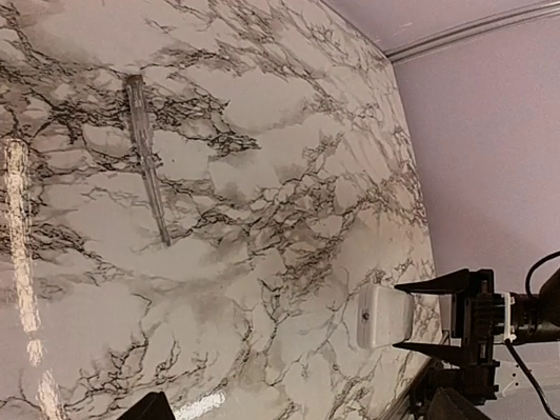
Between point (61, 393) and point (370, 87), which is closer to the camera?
point (61, 393)

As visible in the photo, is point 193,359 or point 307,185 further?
point 307,185

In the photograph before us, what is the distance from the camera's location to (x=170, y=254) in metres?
0.254

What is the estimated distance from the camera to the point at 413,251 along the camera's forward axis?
0.665 meters

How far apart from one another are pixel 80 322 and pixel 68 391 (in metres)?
0.044

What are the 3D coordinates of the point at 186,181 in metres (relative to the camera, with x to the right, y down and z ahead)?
(-0.075, -0.023, 0.279)

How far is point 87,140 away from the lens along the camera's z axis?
0.218 meters

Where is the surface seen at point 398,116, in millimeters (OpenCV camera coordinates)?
(266, -215, 759)

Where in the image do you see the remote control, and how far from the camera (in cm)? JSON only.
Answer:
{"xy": [383, 317], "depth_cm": 27.6}

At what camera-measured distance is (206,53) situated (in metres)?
0.324

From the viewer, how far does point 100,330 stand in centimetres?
19.9

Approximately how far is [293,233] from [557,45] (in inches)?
31.46

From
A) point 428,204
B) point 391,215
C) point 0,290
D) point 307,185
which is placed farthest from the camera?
point 428,204

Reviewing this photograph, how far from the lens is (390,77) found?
784 mm

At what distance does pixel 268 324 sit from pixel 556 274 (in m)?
0.286

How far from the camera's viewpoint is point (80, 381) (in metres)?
0.179

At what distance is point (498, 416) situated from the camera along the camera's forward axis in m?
0.673

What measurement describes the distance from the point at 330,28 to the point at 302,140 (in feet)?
0.937
